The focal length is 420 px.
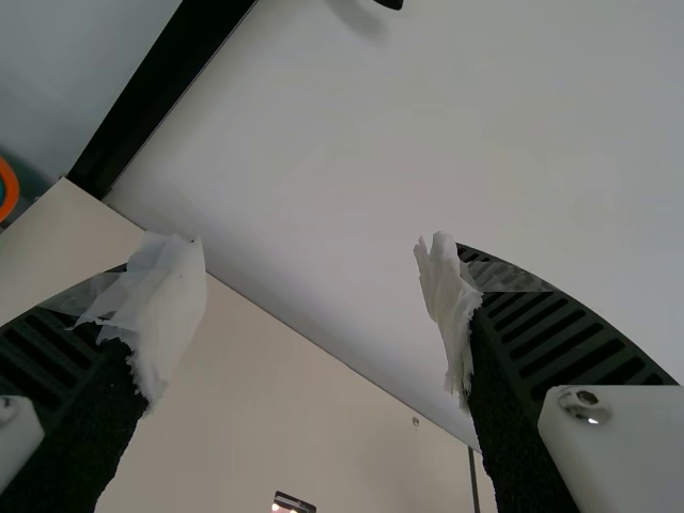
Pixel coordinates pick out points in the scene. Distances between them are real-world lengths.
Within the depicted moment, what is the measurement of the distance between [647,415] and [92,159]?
1.646 ft

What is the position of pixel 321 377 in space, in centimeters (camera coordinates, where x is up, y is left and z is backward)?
(-18.1, 3.0, -58.9)

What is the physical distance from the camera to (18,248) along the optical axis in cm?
38.7

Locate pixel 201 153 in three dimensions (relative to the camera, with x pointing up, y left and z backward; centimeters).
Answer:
(10.7, 15.7, -46.3)

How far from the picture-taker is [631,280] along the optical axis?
515 mm

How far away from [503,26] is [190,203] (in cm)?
38.5

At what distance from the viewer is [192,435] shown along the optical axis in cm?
42.4

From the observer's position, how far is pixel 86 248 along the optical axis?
17.00 inches

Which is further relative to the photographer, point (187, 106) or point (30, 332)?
point (187, 106)

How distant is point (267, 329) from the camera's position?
0.558 m

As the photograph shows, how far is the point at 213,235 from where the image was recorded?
0.542 metres

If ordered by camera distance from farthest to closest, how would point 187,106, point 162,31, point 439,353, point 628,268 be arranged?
point 439,353, point 628,268, point 187,106, point 162,31

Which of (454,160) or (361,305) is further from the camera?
(361,305)

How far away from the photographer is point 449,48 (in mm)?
367

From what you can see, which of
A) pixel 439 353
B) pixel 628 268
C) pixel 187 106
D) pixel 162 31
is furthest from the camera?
pixel 439 353

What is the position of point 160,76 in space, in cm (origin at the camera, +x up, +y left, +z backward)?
(15.4, 16.1, -36.9)

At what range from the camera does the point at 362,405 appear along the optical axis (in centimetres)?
62.1

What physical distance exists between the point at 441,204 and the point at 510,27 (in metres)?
0.187

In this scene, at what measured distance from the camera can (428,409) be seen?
749 mm

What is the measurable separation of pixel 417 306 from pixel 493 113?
283 millimetres

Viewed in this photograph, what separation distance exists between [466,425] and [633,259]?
446 mm

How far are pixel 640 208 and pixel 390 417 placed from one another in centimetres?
44.5

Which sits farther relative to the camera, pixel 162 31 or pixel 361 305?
pixel 361 305
